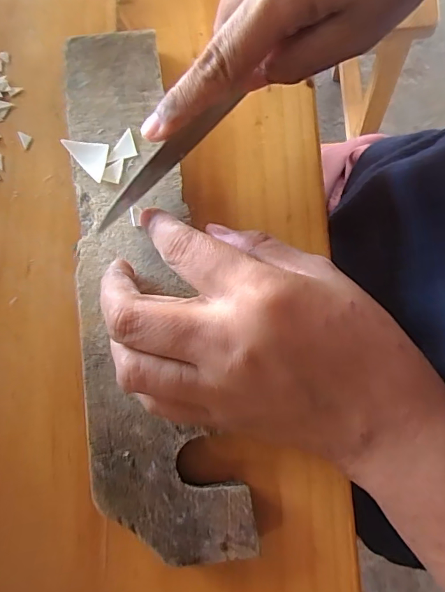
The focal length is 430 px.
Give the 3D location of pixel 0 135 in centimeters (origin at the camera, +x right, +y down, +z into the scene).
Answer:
(-12.2, -8.8, 23.9)

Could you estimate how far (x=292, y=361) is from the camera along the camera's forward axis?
15.7 cm

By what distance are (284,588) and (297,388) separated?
101 mm

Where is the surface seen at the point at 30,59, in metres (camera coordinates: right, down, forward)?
(-0.110, -0.136, 0.249)

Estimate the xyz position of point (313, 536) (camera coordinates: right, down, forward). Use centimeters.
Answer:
(4.2, 11.0, 19.8)

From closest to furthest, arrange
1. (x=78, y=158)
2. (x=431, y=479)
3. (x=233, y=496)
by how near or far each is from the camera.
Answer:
(x=431, y=479)
(x=233, y=496)
(x=78, y=158)

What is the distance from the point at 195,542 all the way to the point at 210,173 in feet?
0.59

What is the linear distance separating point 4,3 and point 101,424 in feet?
0.82

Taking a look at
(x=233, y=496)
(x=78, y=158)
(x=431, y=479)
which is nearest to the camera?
(x=431, y=479)

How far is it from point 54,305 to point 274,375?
0.12 meters

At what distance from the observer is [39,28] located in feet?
0.83

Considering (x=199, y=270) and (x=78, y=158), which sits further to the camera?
(x=78, y=158)

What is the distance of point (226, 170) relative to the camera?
236mm

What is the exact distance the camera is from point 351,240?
27.7 centimetres

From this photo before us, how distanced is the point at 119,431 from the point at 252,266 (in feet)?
0.32

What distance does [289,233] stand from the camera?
22.7 centimetres

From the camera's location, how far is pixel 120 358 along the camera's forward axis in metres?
0.16

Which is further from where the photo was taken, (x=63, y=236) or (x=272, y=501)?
(x=63, y=236)

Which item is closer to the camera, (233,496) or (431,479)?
(431,479)

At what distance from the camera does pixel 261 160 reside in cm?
23.7

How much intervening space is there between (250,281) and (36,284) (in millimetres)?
122

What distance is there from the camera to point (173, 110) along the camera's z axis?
0.19 m

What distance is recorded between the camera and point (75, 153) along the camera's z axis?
22.1cm
